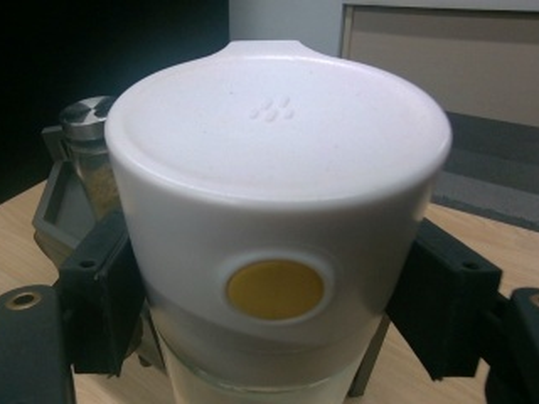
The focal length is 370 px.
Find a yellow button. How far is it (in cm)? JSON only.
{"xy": [275, 288], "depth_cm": 5.7}
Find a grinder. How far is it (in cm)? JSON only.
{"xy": [280, 145], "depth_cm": 5.7}
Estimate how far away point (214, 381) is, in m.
0.079
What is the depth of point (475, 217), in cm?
45.7
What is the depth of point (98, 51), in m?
0.782
